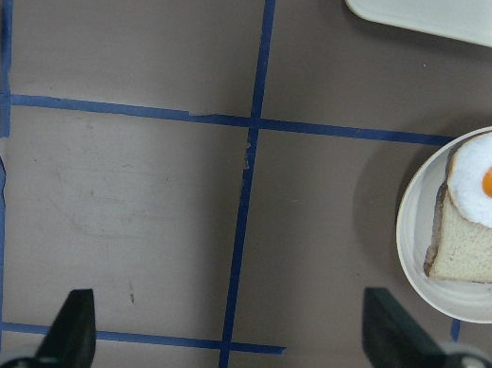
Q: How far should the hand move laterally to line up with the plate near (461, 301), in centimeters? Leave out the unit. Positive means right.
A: +25.9
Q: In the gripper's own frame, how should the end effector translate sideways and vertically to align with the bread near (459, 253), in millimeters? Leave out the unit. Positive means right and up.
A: +248, -82
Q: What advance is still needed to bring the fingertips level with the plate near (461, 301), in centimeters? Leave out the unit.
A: 27.2
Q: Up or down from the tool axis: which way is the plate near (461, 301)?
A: down
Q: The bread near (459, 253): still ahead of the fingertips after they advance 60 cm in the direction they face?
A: No
